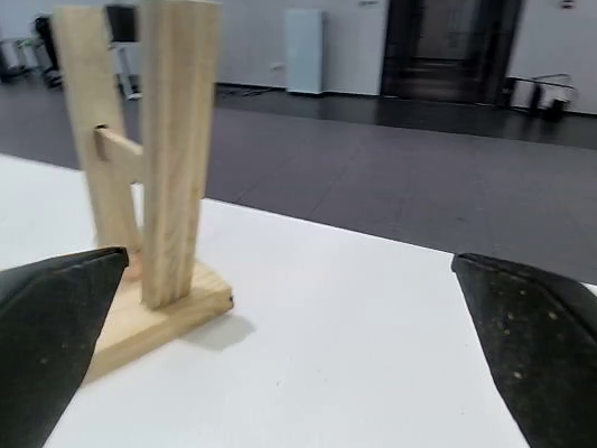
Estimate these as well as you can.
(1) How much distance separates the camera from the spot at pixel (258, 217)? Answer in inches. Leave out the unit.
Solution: 17
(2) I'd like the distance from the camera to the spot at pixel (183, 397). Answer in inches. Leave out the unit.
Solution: 9
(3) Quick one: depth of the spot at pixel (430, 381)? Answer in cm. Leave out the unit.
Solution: 24
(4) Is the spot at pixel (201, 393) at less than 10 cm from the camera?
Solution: No
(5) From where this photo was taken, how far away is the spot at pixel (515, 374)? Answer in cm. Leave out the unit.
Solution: 7
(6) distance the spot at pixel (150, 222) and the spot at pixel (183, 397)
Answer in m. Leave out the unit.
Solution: 0.12
